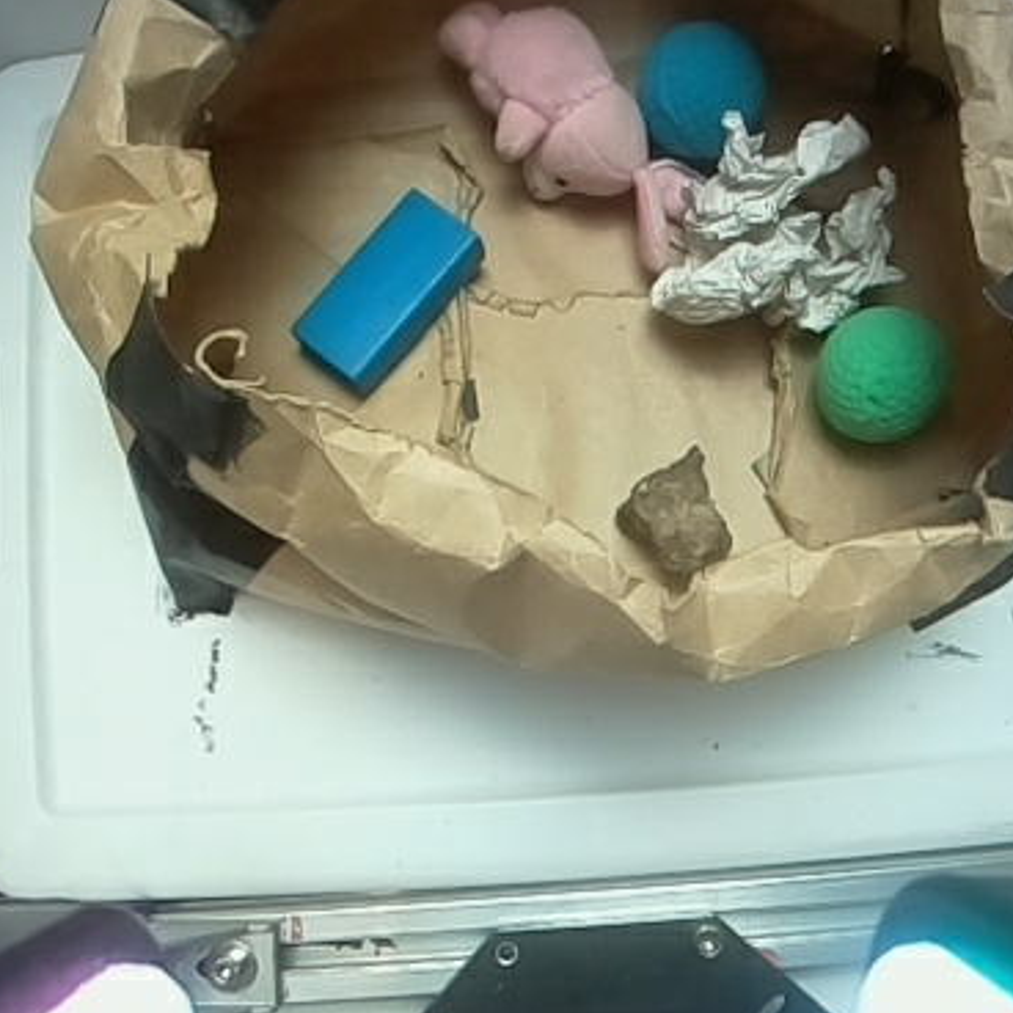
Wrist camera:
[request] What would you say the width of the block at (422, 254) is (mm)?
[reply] ~32 millimeters
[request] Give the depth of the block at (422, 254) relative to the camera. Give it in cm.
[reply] ~28.1 centimeters
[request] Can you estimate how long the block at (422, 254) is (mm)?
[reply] ~63 millimeters
